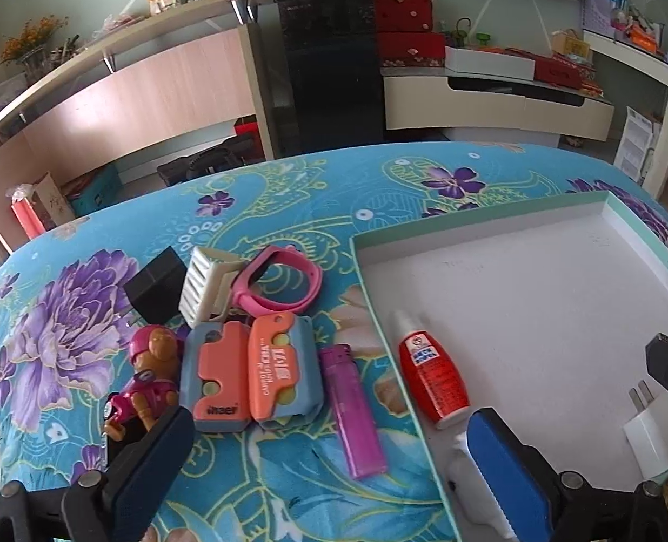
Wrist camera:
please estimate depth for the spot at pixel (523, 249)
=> 24.3 cm from the camera.
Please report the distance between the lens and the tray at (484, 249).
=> 24.7 cm, roughly.
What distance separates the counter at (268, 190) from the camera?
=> 33.3 cm from the camera.
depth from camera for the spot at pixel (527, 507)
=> Depth: 5.6 cm.
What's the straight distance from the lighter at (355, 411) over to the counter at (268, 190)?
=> Close to 24.5 cm.
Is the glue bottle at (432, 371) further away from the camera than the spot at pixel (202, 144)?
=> No
